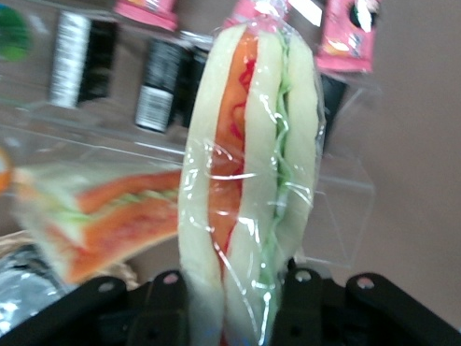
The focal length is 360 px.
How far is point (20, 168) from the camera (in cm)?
27.8
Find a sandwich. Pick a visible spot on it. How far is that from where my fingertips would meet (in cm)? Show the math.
Where the fingertips would meet: at (250, 246), depth ≈ 15.5 cm
Sandwich: at (253, 145), depth ≈ 12.1 cm
Forward = object depth - fingertip depth = 12.1 - 15.5 = -3.4 cm
Right of the fingertips ≈ 0.3 cm
Down from the fingertips ≈ -4.6 cm
Total distance = √(forward² + right² + down²) = √((-3.4)² + 0.3² + (-4.6)²) = 5.7 cm
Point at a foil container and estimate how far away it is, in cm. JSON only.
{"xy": [10, 290], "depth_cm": 38.5}
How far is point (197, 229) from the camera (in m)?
0.114
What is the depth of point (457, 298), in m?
0.500
